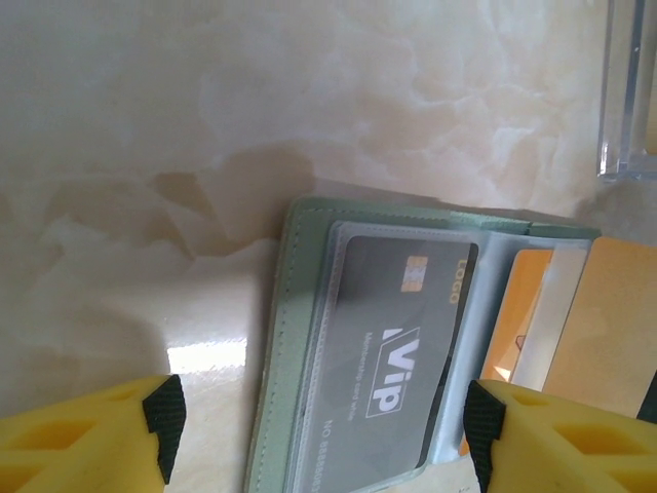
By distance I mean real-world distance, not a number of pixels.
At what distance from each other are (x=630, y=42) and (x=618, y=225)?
0.083m

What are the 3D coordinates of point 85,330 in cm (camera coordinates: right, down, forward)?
(-5.2, 1.8, 8.9)

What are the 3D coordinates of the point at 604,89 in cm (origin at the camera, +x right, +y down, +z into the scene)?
(11.5, -6.5, 16.2)

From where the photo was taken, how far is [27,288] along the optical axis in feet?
0.267

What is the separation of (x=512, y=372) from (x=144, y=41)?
0.166m

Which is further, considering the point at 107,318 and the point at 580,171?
the point at 580,171

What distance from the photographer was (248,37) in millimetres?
90

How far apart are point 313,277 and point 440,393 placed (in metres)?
0.073

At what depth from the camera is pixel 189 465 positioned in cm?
11.1

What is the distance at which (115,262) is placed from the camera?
0.088 m

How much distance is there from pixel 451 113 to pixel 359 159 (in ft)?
0.119

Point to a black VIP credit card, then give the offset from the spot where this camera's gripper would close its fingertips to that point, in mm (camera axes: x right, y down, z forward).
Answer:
(406,340), offset (26, -6, 32)

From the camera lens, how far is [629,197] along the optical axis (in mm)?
196

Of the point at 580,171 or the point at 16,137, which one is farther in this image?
the point at 580,171

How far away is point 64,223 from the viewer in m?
0.082

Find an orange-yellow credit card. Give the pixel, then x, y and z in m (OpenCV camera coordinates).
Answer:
(616, 319), at (0.119, 0.028, 0.162)

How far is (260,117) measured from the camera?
0.315 feet

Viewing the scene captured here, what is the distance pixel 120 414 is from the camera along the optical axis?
0.070 metres

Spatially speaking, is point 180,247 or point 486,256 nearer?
point 180,247
